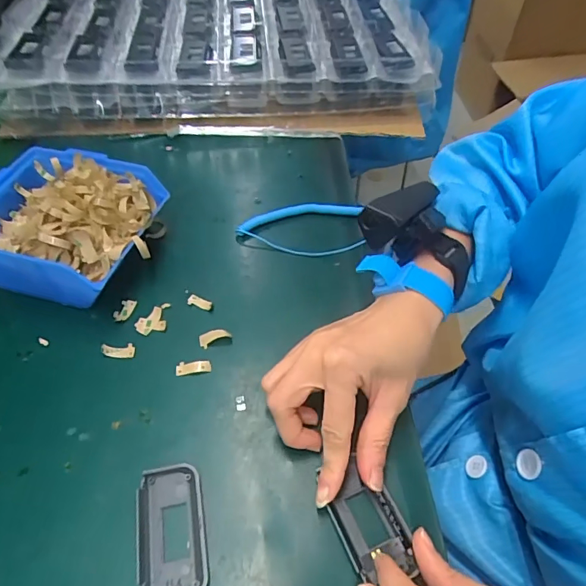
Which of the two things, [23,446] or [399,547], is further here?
[23,446]

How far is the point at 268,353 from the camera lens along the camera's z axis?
0.352 m

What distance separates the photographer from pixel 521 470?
0.304 meters

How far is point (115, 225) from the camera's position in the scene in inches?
14.96

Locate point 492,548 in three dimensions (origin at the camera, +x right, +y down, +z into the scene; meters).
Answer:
(0.159, 0.203, 0.351)

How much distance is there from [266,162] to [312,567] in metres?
0.407

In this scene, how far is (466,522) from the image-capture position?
367 mm

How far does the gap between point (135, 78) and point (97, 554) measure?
475 mm

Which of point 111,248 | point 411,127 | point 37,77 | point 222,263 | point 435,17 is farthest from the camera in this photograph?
point 435,17

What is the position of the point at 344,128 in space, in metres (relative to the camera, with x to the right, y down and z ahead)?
(0.063, -0.200, 0.553)

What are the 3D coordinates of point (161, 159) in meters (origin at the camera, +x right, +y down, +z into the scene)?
(-0.154, -0.156, 0.531)

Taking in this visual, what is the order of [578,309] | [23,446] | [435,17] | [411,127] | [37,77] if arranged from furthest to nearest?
[435,17] > [411,127] > [37,77] > [23,446] > [578,309]

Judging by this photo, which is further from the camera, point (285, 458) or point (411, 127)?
point (411, 127)

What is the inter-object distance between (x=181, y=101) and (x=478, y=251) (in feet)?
1.254

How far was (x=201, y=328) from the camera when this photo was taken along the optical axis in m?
0.364

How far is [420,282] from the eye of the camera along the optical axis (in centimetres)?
31.2

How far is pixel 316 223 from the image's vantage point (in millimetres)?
448

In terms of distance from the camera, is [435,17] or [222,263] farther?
[435,17]

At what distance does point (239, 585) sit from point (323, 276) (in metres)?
0.244

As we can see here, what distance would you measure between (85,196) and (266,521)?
28.9 centimetres

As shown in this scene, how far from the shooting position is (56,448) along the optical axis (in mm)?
302

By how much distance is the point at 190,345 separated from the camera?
13.93 inches

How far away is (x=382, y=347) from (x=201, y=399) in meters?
0.139
